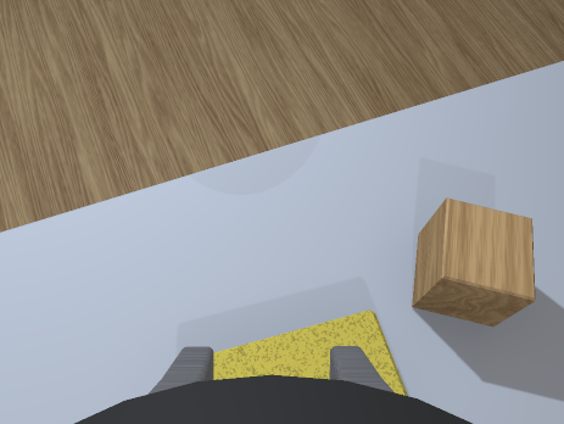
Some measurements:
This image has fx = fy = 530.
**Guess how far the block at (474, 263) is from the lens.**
0.27 meters.

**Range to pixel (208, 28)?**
1.32 meters.

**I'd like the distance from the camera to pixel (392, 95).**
1.28 meters.

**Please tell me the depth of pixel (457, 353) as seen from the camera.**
0.29 meters.

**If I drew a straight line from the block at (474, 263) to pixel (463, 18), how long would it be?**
1.37 meters.

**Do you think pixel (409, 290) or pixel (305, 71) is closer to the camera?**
Pixel (409, 290).

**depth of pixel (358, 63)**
1.32 meters.

